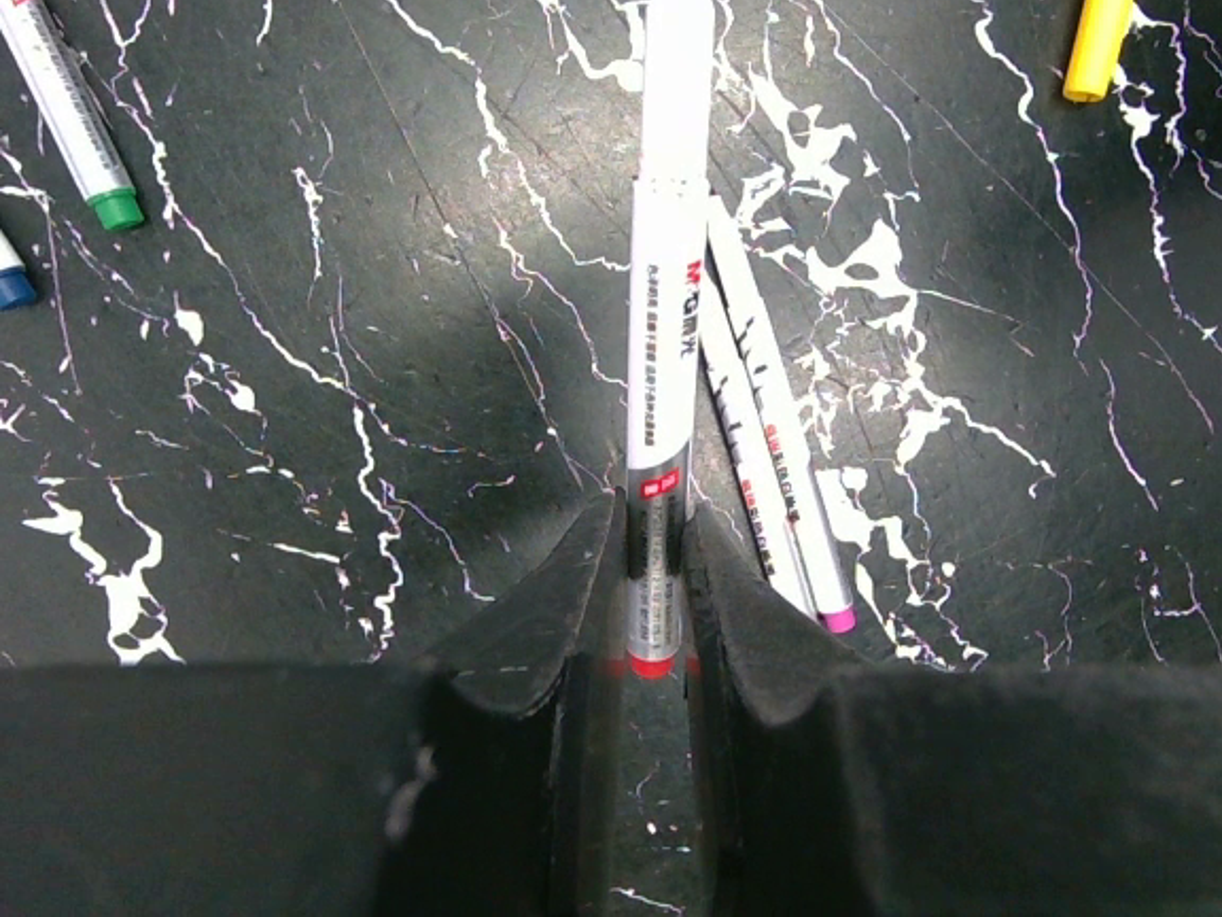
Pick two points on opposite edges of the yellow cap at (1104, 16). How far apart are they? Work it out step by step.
Physical size: about 1.4 cm
Edges: (1080, 11), (1131, 23)
Size in pixels = sqrt((1131 - 1080)^2 + (23 - 11)^2) = 52 px
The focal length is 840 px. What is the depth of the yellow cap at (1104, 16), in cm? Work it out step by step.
Depth = focal length * physical size / size in pixels = 840 * 1.4 / 52 = 22.6 cm
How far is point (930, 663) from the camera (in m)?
0.257
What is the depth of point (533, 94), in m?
0.212
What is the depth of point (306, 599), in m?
0.225
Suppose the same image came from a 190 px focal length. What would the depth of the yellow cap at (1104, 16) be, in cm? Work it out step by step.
Depth = focal length * physical size / size in pixels = 190 * 1.4 / 52 = 5.1 cm
